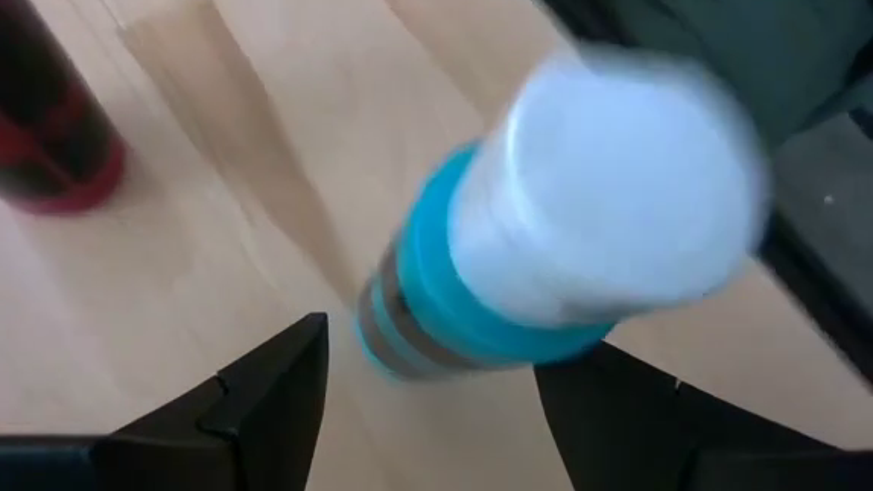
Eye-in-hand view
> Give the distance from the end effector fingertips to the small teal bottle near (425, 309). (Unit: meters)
0.041 m
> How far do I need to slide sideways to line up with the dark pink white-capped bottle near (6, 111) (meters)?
left by 0.083 m
